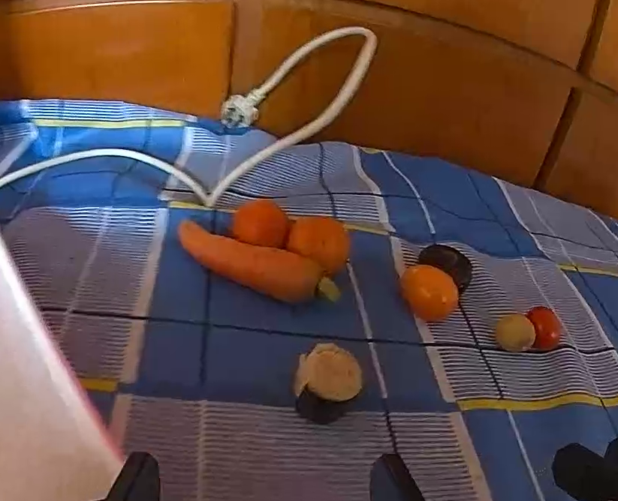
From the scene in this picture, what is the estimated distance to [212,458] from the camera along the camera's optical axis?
0.179 meters

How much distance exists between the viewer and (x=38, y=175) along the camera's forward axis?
0.339 meters

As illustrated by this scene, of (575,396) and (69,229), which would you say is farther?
(69,229)

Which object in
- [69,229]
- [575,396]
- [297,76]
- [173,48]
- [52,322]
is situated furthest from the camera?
[297,76]

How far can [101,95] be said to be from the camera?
413 millimetres

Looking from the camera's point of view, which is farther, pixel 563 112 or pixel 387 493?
pixel 563 112

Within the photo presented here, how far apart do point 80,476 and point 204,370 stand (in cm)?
8.3

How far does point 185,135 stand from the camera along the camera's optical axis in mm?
424

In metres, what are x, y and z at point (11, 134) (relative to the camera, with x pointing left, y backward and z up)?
(0.288, -0.382, 0.131)

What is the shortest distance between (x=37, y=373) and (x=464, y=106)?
18.61 inches

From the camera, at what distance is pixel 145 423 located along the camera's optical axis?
185 mm

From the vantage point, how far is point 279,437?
0.196m

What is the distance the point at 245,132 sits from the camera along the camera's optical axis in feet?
1.444

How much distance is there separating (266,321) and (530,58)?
0.428 m

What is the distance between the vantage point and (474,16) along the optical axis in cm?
41.7

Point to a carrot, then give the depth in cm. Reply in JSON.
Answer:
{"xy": [249, 262], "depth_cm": 26.7}

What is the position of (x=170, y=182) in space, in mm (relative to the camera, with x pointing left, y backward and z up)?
(111, -366, 58)

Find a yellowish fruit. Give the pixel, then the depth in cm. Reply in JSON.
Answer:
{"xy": [516, 332], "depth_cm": 27.4}

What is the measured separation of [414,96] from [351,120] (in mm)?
73
